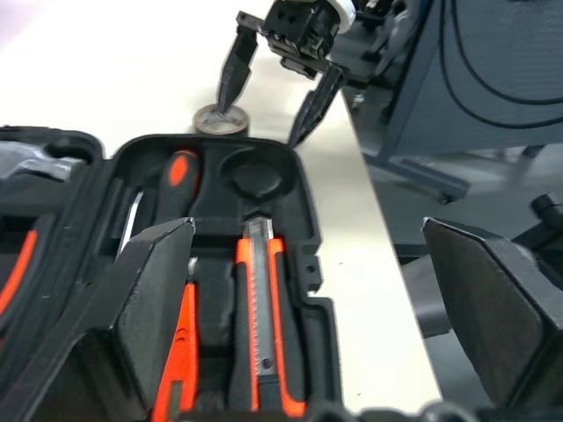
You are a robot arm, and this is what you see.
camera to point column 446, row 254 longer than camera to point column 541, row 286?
Yes
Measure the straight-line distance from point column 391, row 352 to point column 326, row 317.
About 0.049 metres.
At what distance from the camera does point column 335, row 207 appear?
I'd say 0.273 metres.
